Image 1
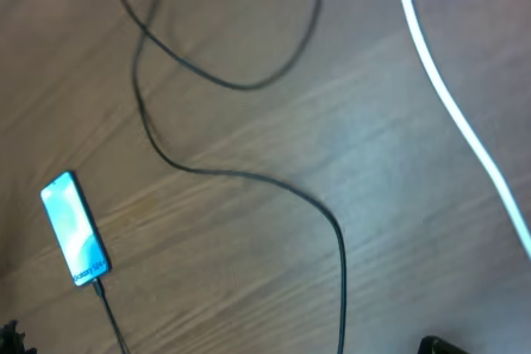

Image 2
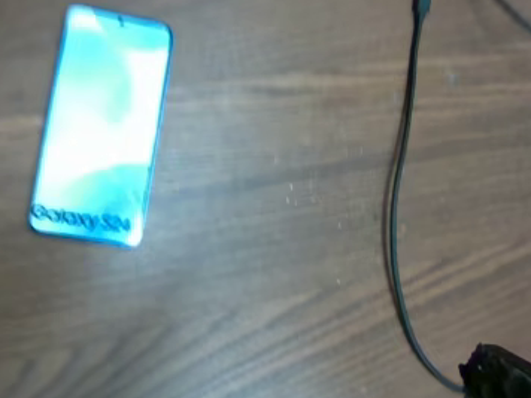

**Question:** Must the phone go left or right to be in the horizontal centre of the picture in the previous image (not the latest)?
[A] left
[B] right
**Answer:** [B]

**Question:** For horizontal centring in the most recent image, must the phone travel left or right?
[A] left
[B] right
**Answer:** [B]

